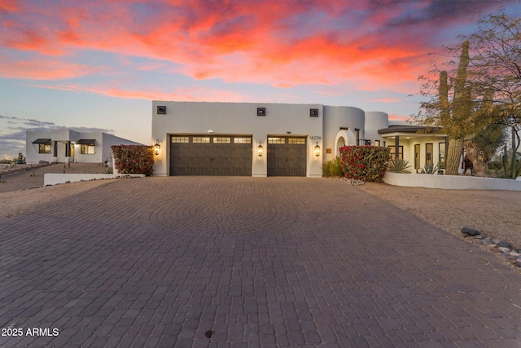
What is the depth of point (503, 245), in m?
4.848
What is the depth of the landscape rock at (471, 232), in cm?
543.0
